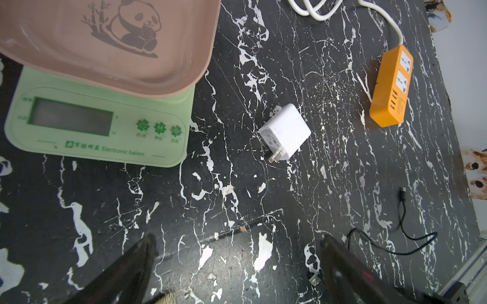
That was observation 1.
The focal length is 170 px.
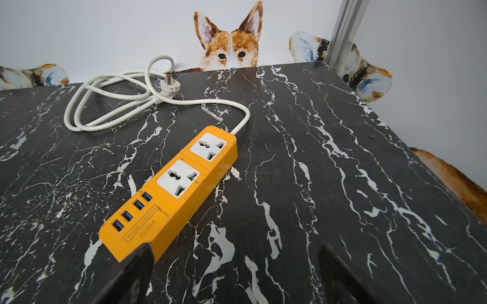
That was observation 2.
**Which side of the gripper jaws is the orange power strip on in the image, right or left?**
left

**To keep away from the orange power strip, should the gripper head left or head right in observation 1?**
left

